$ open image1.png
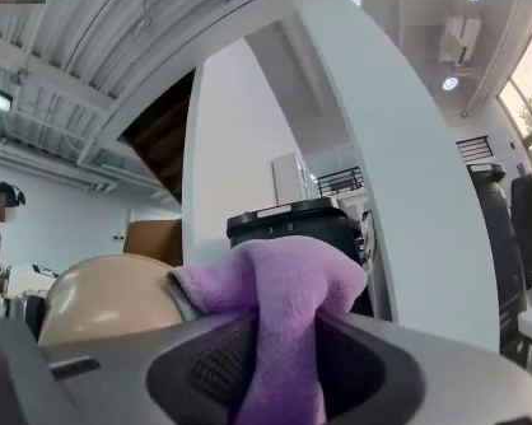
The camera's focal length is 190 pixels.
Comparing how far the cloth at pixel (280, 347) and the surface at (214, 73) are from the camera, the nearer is the cloth at pixel (280, 347).
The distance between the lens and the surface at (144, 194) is 3.39 m.
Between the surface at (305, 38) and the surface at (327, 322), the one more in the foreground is the surface at (327, 322).
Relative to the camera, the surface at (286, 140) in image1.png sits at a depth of 2.67 m.
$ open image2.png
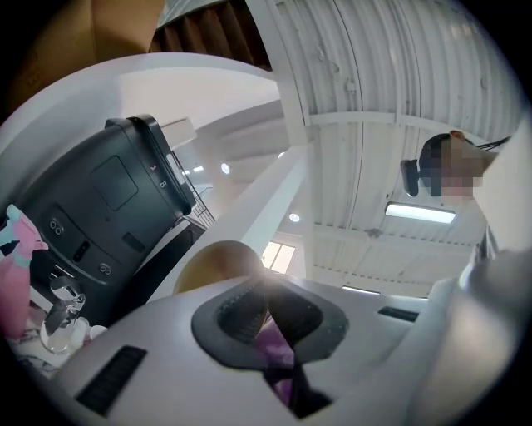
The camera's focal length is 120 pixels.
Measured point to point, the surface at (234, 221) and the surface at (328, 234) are 2.06 m apart.
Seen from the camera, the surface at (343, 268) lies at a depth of 2.92 m.
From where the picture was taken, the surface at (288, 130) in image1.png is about 2.93 m away.
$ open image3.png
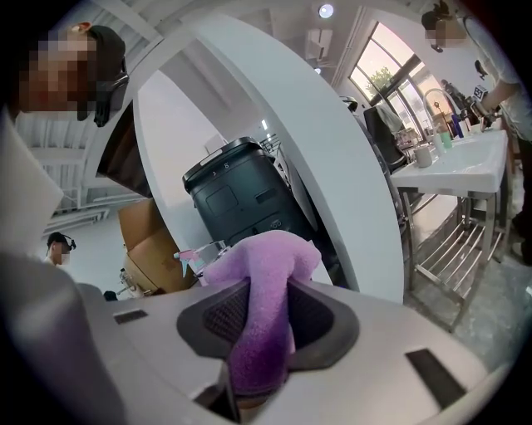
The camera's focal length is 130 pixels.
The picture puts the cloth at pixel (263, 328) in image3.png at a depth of 0.08 m.
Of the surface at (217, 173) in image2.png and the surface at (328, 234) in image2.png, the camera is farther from the surface at (217, 173) in image2.png.
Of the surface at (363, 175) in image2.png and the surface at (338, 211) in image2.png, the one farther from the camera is the surface at (338, 211) in image2.png.
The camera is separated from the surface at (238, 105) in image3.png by 3.72 m.
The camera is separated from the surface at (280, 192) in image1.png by 1.83 m.
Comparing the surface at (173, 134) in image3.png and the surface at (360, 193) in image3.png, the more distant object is the surface at (173, 134) in image3.png.
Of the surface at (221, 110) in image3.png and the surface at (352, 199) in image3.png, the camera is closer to the surface at (352, 199) in image3.png.
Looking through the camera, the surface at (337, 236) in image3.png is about 0.38 m away.
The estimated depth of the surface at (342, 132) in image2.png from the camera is 1.19 m.
